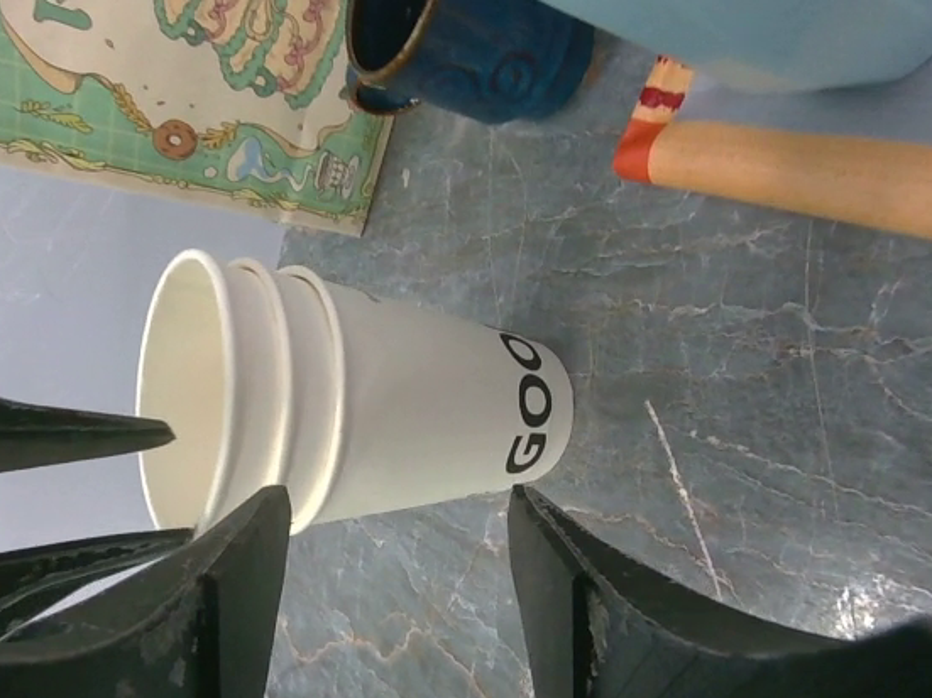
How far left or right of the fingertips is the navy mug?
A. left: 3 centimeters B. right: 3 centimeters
B.
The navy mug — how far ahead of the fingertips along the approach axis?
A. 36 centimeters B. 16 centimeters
B.
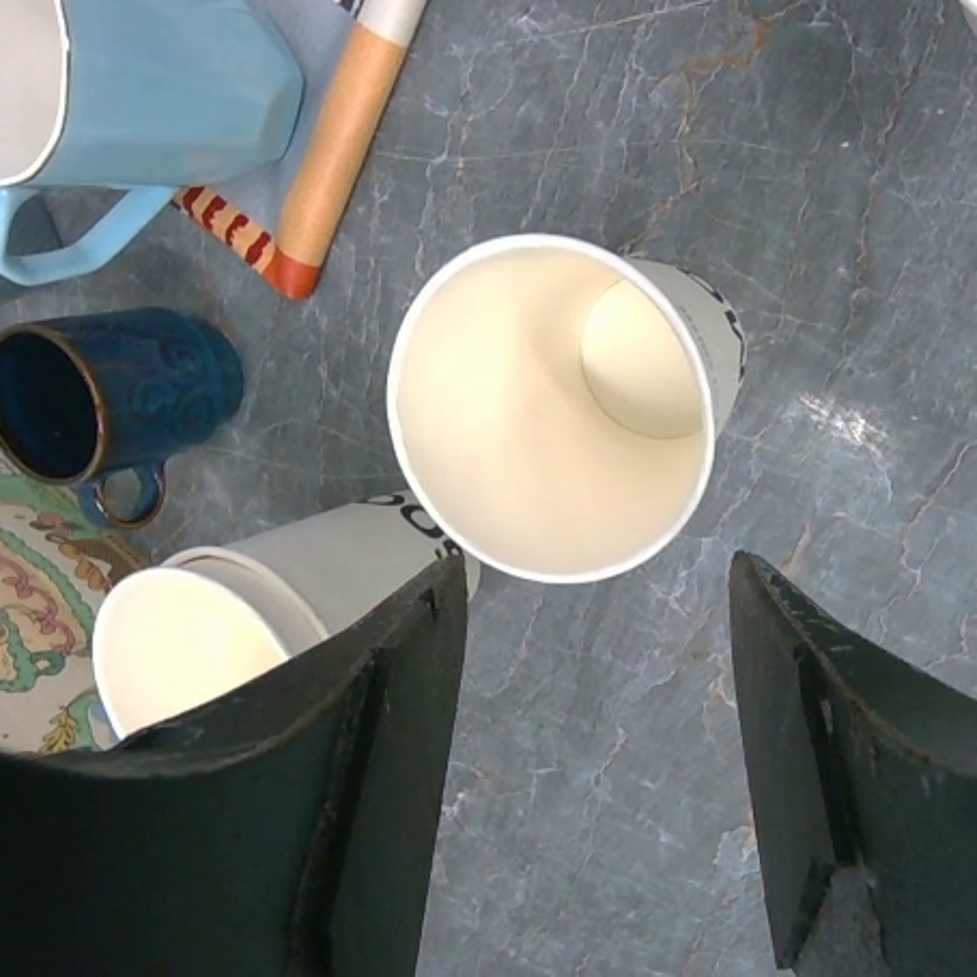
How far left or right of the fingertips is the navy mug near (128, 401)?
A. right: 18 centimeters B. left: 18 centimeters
B.
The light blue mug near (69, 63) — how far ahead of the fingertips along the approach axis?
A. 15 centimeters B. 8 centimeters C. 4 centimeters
A.
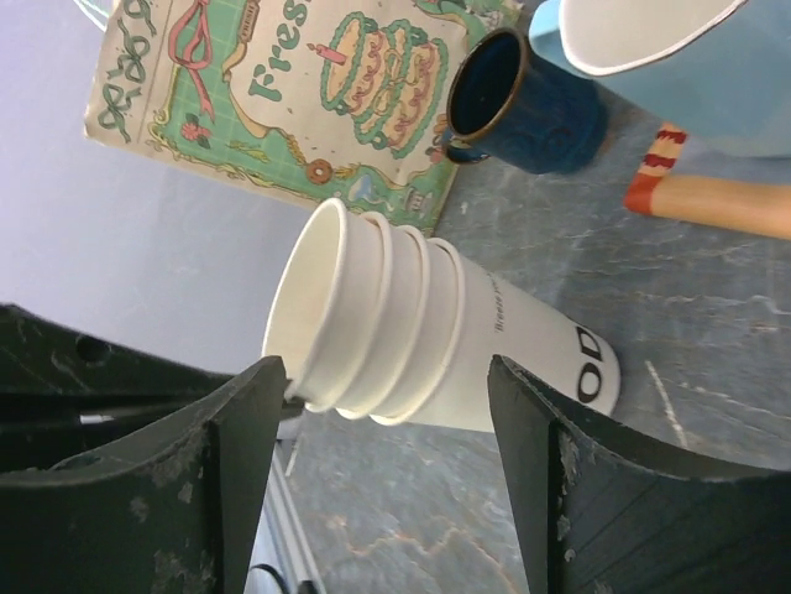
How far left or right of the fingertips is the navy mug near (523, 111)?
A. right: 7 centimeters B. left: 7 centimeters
A.
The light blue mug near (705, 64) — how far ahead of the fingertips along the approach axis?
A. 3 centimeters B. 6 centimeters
B.
